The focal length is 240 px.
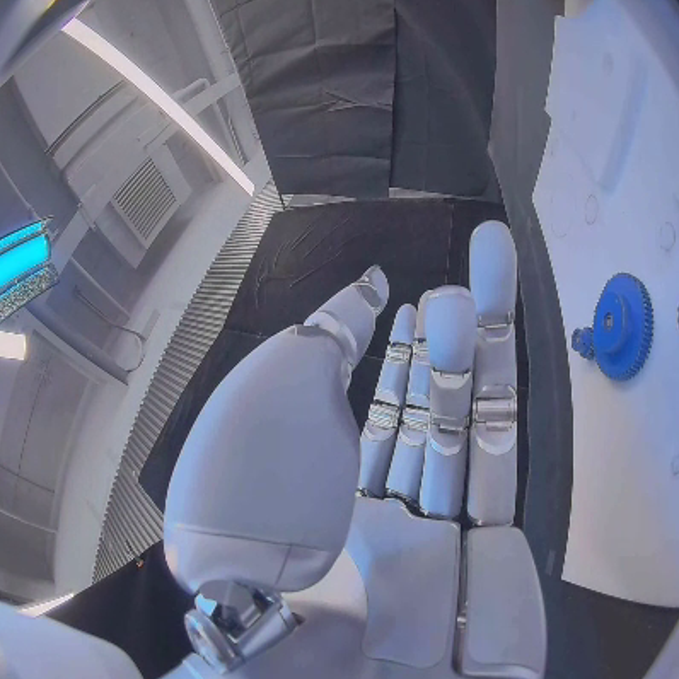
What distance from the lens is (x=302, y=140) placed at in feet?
3.71

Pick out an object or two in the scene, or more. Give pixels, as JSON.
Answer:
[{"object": "blue gear", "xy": [621, 328]}]

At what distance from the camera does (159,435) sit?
2.892 ft

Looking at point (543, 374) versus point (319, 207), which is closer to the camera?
point (543, 374)

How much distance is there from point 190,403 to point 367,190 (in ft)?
4.23

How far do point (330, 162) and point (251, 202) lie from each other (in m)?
1.02

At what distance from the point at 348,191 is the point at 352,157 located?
0.19m

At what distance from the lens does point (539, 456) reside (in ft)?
0.62

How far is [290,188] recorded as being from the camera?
142.1 centimetres

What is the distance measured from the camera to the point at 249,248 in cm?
149.3

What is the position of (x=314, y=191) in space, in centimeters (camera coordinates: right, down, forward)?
(-15.6, -75.6, 137.9)

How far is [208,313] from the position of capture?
51.08 inches

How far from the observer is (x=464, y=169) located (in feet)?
3.10

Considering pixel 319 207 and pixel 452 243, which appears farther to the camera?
pixel 319 207

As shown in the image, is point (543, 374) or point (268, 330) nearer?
point (543, 374)

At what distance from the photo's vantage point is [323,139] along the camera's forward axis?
1090mm

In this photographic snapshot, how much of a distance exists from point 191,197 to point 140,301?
3.707ft

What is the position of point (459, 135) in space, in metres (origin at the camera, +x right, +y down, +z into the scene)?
(0.544, -0.756, 0.838)
